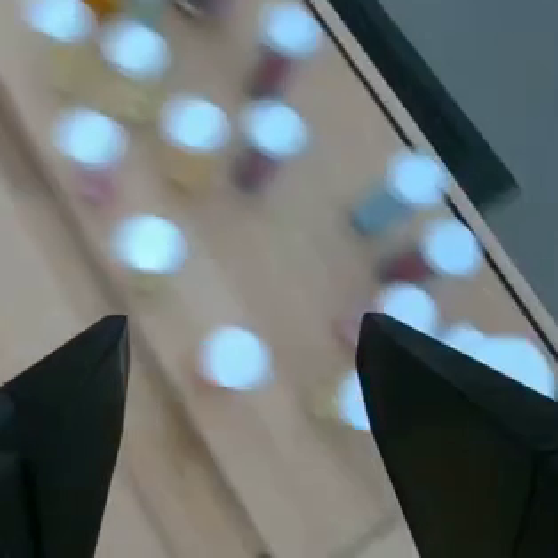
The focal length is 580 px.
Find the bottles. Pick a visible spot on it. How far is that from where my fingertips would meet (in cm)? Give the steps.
Where the fingertips would meet: pixel (249, 340), depth ≈ 10.9 cm
Bottles: pixel (185, 132), depth ≈ 26.3 cm
Ahead = object depth - fingertip depth = 26.3 - 10.9 = 15.4 cm
Right of the fingertips ≈ -1.4 cm
Down from the fingertips ≈ -6.9 cm
Distance = √(ahead² + right² + down²) = √(15.4² + (-1.4)² + (-6.9)²) = 16.9 cm
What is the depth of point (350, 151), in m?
0.336
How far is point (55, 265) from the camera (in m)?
0.345
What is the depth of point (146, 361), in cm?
33.8
